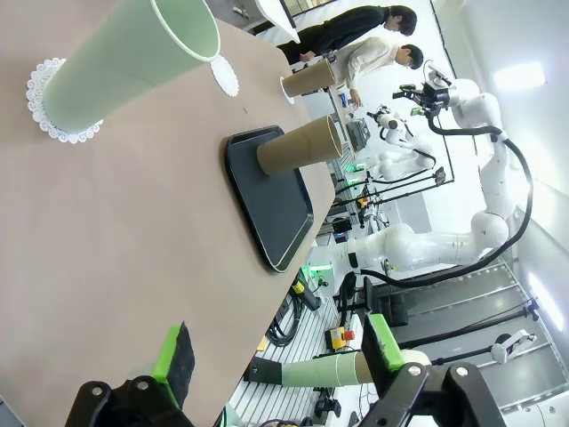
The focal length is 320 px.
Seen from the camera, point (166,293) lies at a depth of 32.6 centimetres.
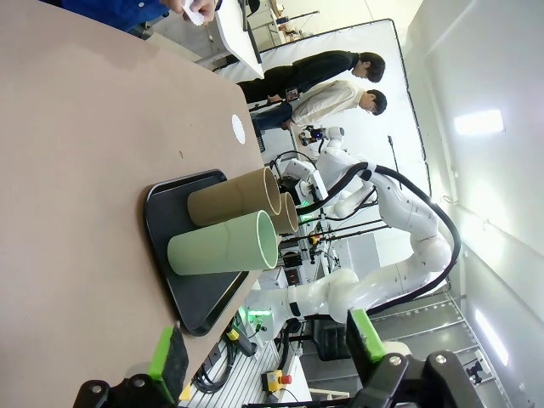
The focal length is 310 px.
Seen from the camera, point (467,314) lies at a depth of 380.3 centimetres.
